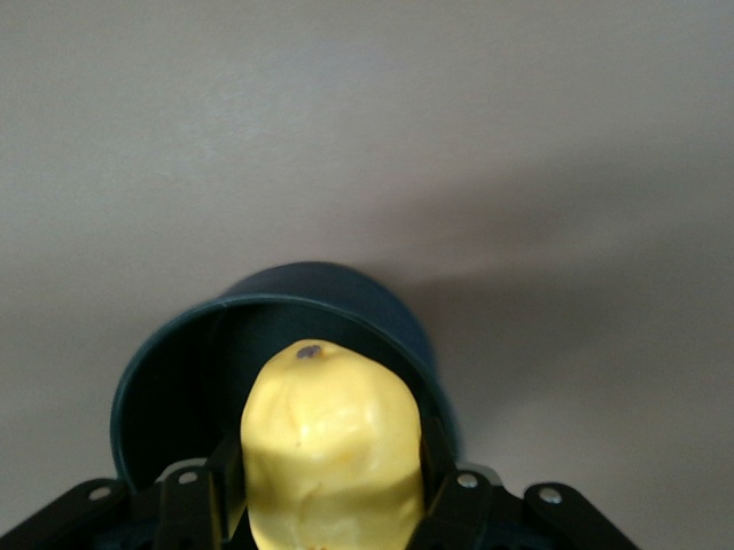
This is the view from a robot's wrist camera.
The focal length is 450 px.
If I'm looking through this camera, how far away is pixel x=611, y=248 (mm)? 256
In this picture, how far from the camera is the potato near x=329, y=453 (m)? 0.120
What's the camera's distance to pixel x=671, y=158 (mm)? 242
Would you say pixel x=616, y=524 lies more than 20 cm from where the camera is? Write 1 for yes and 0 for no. 1
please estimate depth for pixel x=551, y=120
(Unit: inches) 9.5
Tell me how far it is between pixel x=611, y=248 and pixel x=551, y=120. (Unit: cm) 8.2
